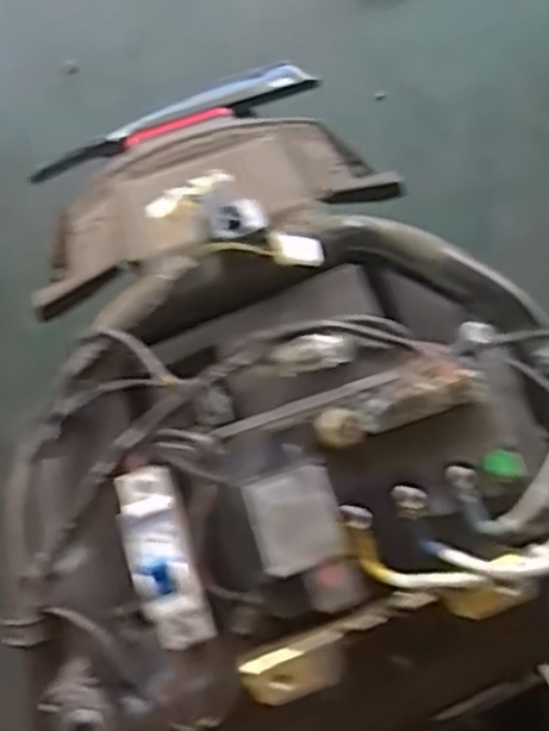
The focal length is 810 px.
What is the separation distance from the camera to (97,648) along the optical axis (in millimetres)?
438

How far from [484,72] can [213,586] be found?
1009 mm

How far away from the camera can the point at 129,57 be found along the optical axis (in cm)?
118.9

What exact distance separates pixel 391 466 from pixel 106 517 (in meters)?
0.15

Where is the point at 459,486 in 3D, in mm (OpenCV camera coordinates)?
(91, 57, 407)

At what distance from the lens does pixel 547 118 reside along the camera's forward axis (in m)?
1.17

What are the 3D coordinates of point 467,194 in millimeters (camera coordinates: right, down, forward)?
(297, -263, 1203)

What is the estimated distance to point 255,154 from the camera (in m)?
0.59

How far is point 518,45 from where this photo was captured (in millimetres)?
1161

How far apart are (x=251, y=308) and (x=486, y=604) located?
0.19 meters

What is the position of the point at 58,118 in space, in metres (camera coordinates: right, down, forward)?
(-0.321, -0.369, 1.181)

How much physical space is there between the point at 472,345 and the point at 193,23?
36.19 inches

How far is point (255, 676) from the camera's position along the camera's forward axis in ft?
1.26

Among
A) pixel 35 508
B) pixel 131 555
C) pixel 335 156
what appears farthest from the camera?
pixel 335 156

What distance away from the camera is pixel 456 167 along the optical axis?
3.933 feet

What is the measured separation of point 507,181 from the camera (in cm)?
119.7

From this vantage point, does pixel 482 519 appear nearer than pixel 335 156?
Yes

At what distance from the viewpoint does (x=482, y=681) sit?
62.1 cm

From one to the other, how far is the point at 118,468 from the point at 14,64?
37.84 inches

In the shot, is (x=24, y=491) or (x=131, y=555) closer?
(x=131, y=555)

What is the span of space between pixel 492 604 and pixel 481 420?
0.08 meters

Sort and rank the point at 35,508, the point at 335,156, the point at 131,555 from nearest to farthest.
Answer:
the point at 131,555
the point at 35,508
the point at 335,156
